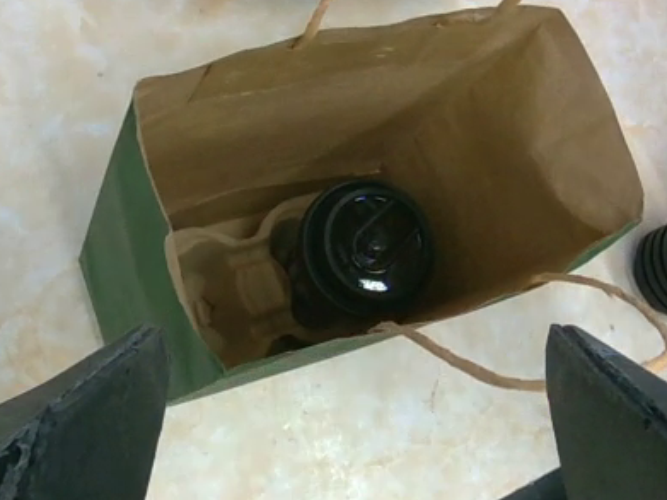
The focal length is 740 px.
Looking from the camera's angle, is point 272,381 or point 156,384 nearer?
point 156,384

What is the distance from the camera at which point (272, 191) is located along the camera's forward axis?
503 mm

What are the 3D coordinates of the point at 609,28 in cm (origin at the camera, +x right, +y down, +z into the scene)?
(29.0, -23.3, 76.2)

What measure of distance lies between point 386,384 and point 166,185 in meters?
0.243

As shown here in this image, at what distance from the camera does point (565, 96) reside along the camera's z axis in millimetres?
357

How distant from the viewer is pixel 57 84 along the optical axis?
1.722ft

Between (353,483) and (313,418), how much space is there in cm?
5.5

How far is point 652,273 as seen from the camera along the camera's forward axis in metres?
0.651

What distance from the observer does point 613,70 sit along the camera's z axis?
746 mm

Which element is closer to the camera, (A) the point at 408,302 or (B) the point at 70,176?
(A) the point at 408,302

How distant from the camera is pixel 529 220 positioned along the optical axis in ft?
1.309

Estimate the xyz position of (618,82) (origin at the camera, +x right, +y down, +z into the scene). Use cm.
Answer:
(29.2, -17.1, 74.5)

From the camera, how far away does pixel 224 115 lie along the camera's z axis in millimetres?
339

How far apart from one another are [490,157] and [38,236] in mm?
299

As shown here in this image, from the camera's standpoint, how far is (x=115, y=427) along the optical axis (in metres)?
0.118

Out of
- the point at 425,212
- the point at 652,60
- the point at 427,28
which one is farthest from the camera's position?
the point at 652,60

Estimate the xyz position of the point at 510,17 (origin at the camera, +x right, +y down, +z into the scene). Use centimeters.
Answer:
(8.3, -10.8, 34.1)

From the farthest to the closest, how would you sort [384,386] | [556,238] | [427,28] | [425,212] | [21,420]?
[384,386]
[425,212]
[556,238]
[427,28]
[21,420]

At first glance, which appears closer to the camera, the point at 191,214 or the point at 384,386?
the point at 191,214

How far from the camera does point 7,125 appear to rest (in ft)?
1.656

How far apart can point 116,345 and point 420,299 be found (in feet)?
1.140

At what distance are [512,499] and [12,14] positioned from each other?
0.522m

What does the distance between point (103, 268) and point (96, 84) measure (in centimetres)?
17.9
